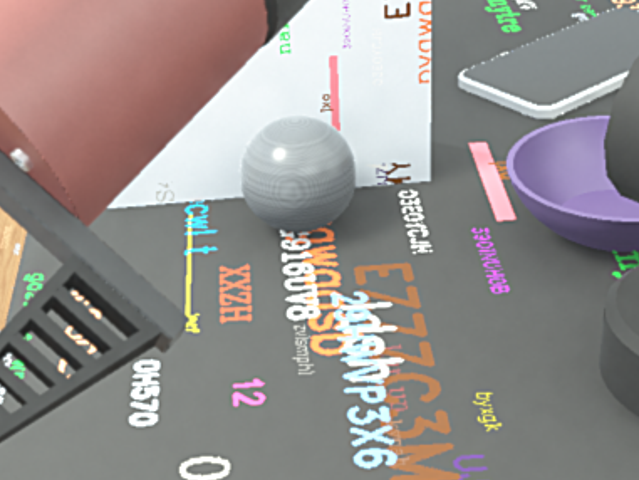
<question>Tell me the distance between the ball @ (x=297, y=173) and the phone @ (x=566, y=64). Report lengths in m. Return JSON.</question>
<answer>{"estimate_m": 0.240}</answer>
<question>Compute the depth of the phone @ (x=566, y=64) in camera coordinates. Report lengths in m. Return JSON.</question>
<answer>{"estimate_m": 0.785}</answer>
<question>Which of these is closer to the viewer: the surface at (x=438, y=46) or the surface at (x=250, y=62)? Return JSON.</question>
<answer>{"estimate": "surface at (x=250, y=62)"}</answer>
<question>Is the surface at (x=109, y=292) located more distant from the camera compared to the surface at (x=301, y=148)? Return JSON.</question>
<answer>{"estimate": false}</answer>
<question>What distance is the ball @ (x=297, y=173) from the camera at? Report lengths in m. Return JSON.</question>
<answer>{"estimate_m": 0.614}</answer>
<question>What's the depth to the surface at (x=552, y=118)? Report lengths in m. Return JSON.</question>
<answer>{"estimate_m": 0.744}</answer>
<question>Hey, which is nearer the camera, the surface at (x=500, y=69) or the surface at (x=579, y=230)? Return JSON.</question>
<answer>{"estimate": "surface at (x=579, y=230)"}</answer>
